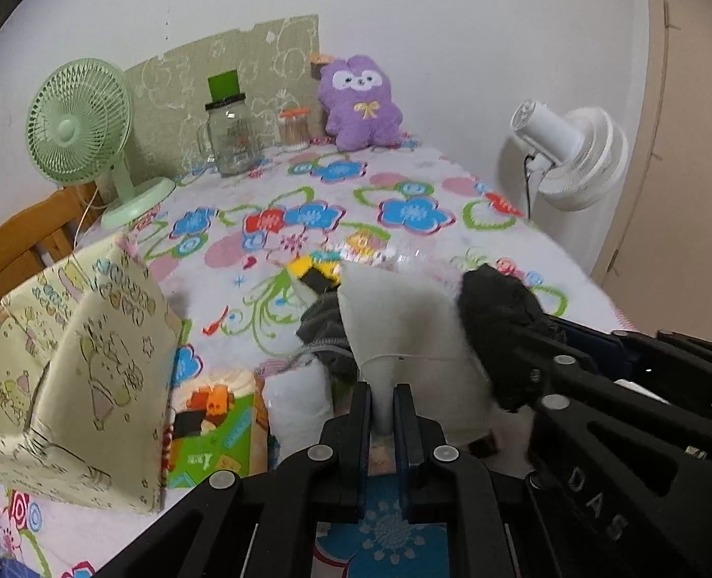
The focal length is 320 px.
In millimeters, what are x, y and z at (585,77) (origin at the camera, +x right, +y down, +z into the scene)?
(656, -649, 586)

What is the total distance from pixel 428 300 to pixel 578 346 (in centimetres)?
7.5

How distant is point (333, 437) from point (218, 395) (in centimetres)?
10.3

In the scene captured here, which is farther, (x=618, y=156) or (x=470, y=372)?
(x=618, y=156)

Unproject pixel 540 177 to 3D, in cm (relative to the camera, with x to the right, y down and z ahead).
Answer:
(42.8, -27.3, 62.2)

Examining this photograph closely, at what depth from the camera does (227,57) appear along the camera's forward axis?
465 mm

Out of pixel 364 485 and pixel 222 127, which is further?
pixel 222 127

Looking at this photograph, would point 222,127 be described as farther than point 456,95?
No

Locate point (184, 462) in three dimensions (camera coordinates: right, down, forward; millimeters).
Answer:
(-91, 88, 128)

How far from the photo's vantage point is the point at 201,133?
55.3 cm

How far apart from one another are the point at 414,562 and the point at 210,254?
32.5 cm

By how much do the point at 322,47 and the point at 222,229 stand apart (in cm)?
44.8

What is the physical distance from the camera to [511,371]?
115 millimetres

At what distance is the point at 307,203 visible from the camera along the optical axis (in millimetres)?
375

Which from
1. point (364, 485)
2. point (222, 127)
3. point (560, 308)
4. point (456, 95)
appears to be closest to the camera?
point (364, 485)

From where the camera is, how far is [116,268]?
0.154 m

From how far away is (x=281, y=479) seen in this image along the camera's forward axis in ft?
0.217

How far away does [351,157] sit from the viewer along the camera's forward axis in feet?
1.619

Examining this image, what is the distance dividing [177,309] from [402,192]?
11.11 inches

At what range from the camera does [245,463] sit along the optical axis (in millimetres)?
127

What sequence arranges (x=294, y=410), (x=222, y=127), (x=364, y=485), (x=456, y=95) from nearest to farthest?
(x=364, y=485), (x=294, y=410), (x=222, y=127), (x=456, y=95)

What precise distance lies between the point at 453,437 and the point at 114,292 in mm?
201

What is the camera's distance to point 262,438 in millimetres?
145
